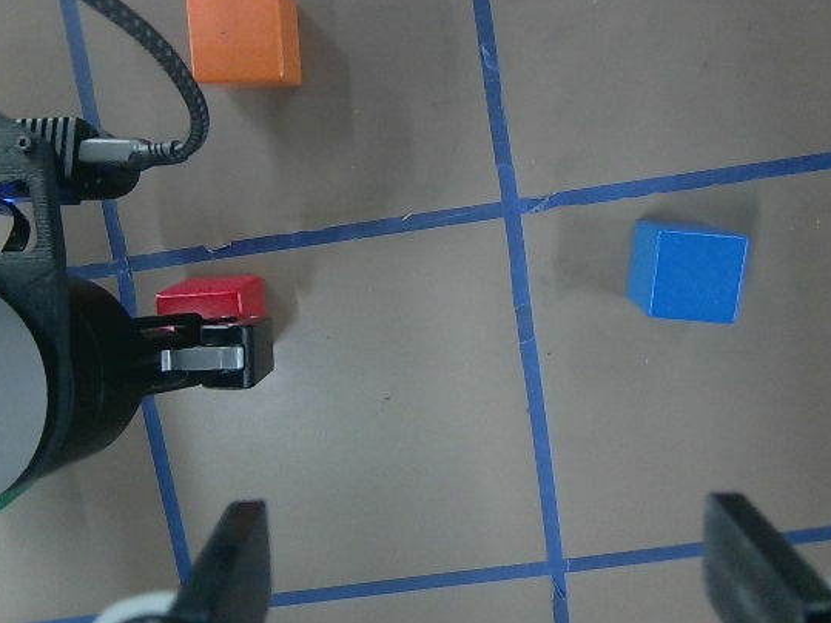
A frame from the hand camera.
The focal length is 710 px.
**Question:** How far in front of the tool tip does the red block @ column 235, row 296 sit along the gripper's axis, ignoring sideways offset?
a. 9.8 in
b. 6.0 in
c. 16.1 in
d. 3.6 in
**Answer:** a

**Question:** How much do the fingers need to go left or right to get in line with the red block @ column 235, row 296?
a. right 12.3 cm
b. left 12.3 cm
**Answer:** b

